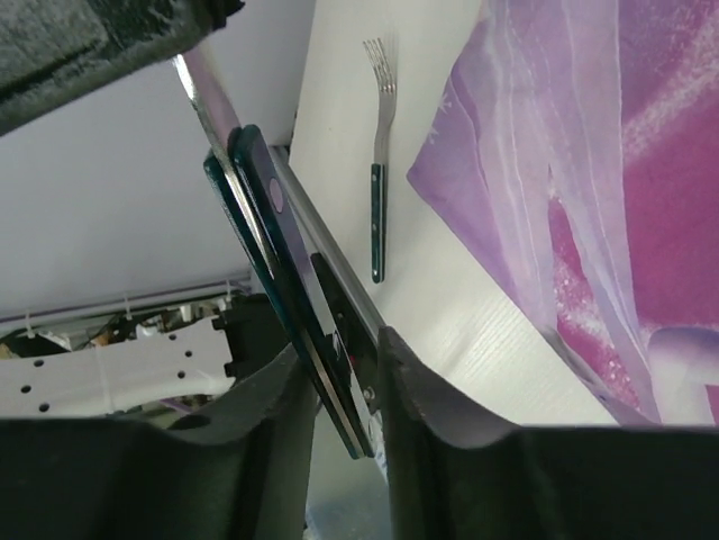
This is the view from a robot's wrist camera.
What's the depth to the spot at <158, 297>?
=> 0.756 m
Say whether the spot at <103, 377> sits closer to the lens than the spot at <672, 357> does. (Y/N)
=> N
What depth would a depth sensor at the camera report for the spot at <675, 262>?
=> 0.200 m
